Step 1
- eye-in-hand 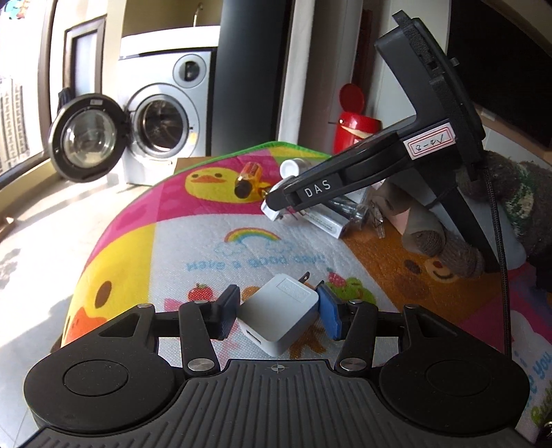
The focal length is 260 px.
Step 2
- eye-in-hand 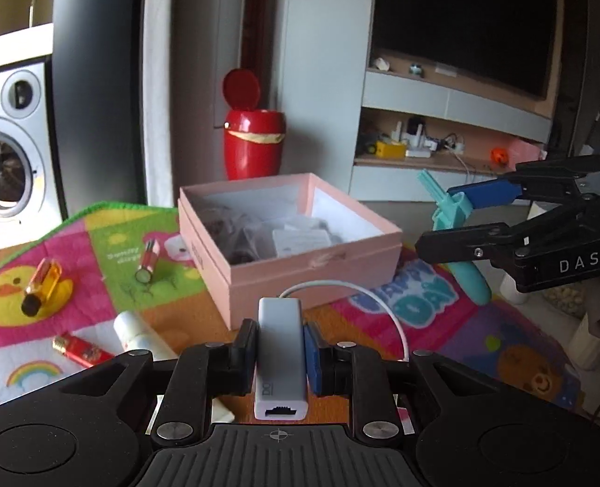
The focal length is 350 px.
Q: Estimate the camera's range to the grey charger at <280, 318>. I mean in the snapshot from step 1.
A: Around 13.4 cm
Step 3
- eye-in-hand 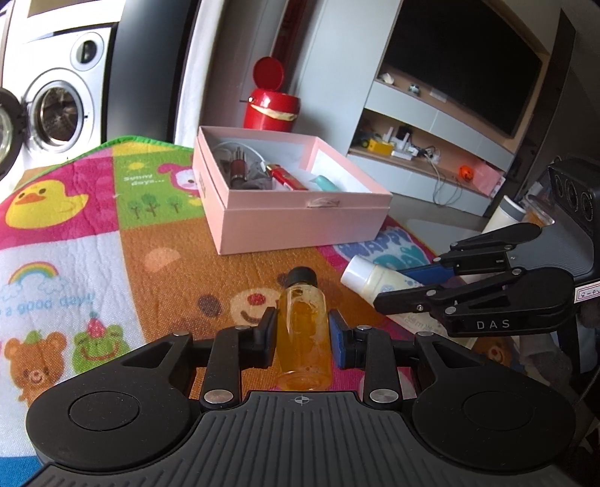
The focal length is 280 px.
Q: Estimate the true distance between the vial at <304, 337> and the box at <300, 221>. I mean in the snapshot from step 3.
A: Around 16.3 cm
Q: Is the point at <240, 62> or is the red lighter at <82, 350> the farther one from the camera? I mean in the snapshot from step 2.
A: The point at <240, 62>
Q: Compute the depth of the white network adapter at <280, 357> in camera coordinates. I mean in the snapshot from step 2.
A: Around 12.8 cm
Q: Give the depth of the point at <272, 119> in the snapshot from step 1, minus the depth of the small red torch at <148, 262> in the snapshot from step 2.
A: 86.2 cm
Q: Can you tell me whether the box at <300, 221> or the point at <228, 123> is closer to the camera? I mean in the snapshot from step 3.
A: The box at <300, 221>
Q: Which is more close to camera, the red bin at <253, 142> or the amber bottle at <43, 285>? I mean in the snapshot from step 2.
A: The amber bottle
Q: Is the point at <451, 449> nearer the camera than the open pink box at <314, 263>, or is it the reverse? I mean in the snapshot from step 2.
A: The point at <451, 449>
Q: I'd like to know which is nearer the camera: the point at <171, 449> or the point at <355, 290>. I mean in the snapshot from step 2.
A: The point at <171, 449>
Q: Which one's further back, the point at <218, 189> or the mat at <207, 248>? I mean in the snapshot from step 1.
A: The point at <218, 189>
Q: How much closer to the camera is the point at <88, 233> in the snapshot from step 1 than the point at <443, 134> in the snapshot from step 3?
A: 78.9 cm
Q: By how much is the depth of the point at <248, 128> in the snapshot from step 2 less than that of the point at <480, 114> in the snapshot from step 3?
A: 54.7 cm
